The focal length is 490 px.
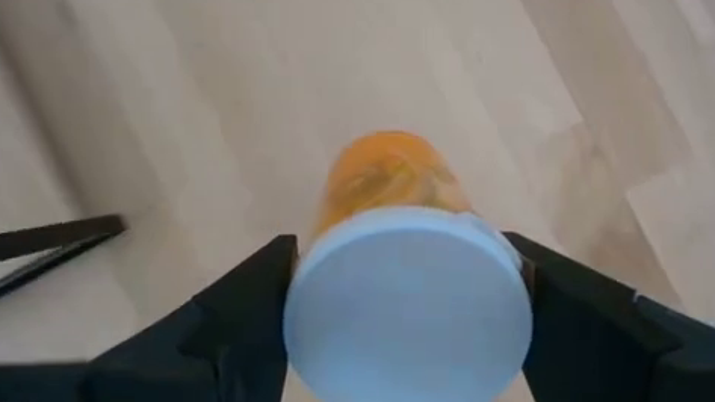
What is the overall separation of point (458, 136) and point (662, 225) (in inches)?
5.10

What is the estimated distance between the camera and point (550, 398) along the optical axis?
3.37 inches

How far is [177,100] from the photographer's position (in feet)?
0.916

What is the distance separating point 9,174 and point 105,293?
0.281 ft

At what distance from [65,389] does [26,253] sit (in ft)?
0.638

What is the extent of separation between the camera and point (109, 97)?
0.915 ft

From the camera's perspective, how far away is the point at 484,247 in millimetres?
79

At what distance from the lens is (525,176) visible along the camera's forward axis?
282mm

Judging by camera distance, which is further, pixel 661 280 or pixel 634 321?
pixel 661 280

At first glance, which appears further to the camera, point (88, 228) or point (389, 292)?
point (88, 228)

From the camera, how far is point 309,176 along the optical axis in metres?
0.281

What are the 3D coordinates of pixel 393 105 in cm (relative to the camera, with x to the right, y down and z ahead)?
(2.1, -5.6, 28.0)

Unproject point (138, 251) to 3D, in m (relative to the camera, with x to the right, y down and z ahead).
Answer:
(-0.127, 0.029, 0.282)

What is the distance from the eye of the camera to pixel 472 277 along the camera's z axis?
81 millimetres

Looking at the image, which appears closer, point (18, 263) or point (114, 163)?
point (18, 263)

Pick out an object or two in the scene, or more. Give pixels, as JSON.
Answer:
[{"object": "orange medicine bottle", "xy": [389, 186]}]

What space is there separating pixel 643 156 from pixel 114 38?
1.040 feet

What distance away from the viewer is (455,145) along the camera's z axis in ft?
0.923
